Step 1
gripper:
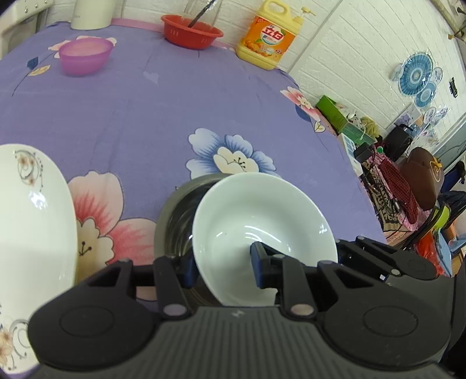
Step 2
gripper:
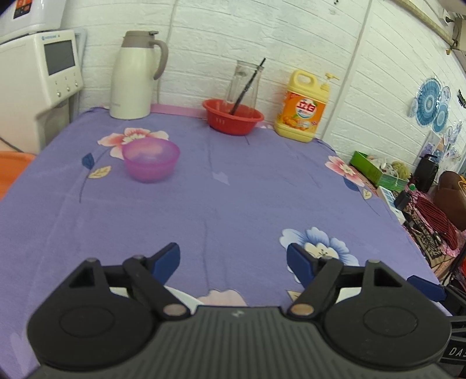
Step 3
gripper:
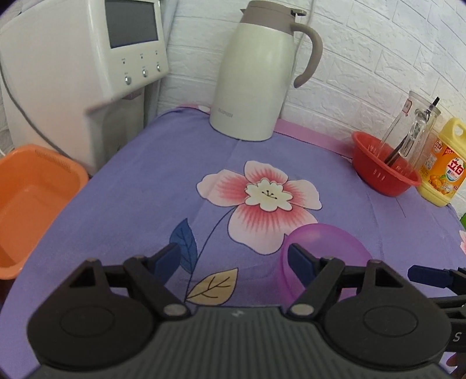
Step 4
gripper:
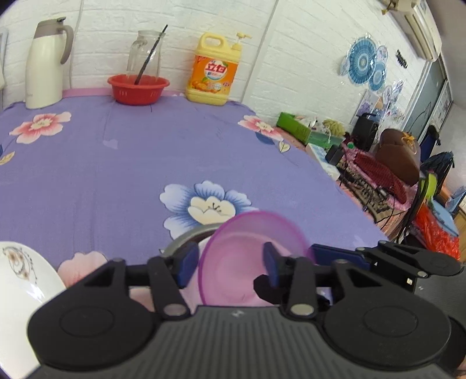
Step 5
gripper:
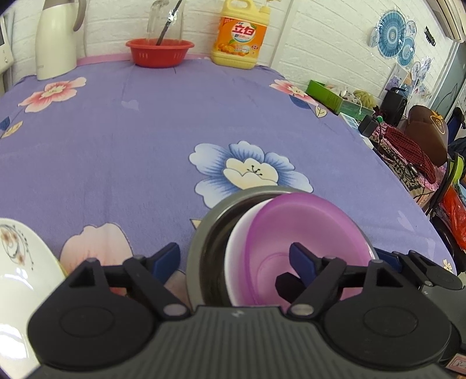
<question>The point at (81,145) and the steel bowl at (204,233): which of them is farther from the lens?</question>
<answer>point at (81,145)</answer>
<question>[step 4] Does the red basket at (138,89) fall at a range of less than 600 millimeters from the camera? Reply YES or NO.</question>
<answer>YES.</answer>
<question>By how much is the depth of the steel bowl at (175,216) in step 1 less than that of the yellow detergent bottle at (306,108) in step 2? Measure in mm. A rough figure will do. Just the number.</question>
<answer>485</answer>
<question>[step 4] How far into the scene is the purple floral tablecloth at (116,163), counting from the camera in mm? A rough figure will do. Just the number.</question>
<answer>294</answer>
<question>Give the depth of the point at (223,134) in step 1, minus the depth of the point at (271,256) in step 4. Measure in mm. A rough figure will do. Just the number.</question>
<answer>192</answer>
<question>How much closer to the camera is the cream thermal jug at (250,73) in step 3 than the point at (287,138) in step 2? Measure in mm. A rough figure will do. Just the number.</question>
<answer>395</answer>
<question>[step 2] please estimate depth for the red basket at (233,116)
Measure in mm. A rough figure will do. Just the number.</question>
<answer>529</answer>
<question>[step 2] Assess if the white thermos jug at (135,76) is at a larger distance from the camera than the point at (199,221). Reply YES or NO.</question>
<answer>YES.</answer>
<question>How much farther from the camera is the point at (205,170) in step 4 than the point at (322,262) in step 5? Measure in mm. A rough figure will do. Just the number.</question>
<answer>252</answer>
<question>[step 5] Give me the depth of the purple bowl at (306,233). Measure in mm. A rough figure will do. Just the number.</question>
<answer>157</answer>
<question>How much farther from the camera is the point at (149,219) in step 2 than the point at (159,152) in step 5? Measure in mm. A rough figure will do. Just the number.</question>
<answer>48</answer>
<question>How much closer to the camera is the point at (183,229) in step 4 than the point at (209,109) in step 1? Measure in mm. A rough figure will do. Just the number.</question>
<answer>85</answer>
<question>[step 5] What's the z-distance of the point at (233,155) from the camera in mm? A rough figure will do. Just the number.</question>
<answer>257</answer>
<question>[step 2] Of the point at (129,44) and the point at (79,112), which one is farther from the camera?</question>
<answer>point at (79,112)</answer>
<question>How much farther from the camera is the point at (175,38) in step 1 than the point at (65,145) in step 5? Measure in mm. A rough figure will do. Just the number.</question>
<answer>235</answer>
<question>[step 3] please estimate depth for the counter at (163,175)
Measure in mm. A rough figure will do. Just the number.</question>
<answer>260</answer>
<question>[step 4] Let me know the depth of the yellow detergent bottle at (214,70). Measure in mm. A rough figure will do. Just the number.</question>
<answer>588</answer>
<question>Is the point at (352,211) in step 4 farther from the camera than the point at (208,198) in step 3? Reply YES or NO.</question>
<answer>YES.</answer>
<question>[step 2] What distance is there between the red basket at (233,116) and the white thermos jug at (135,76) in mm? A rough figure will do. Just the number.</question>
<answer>290</answer>
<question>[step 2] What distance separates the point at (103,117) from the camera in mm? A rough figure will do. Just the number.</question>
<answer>495</answer>
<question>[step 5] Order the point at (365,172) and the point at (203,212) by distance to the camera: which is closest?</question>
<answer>point at (203,212)</answer>
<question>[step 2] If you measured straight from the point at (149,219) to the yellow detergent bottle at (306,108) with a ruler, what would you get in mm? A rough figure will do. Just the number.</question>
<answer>583</answer>
